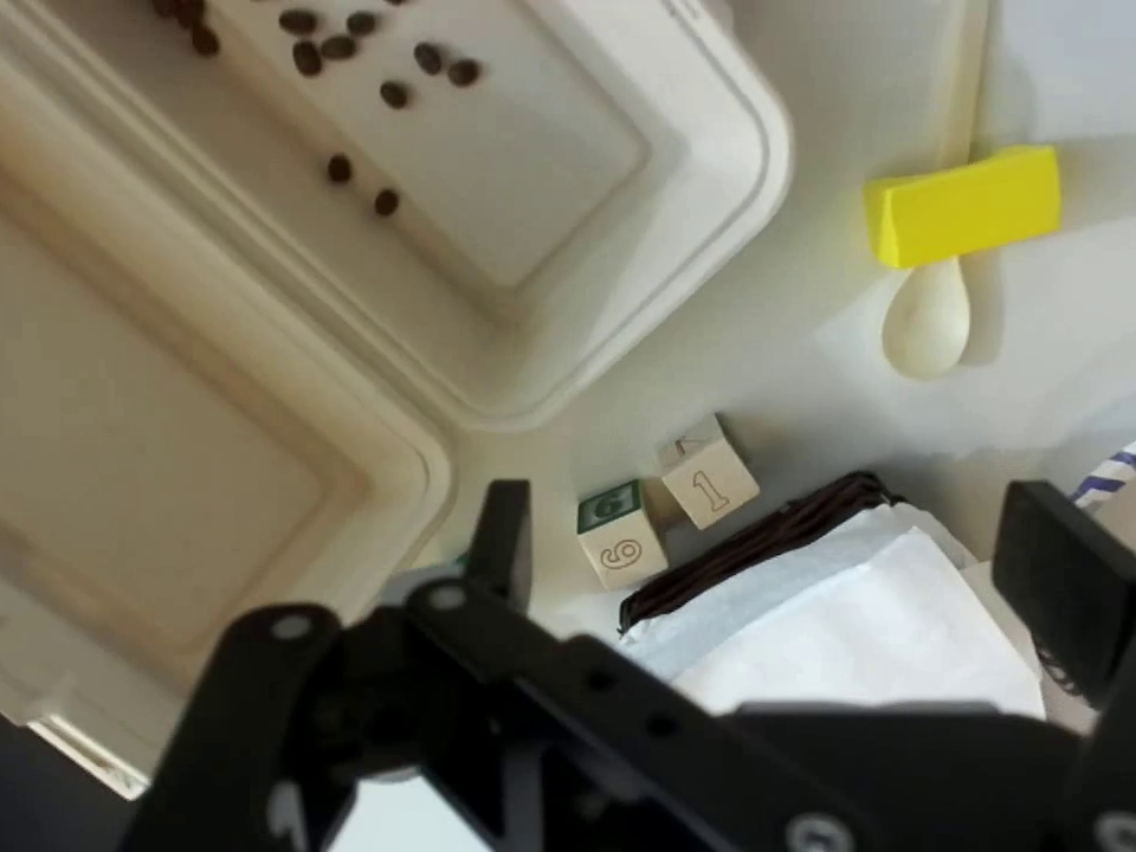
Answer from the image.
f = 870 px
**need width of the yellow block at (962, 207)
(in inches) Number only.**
1.2

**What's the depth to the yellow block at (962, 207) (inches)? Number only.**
12.2

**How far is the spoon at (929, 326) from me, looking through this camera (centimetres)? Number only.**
35.0

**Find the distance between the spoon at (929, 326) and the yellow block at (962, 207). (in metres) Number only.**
0.056

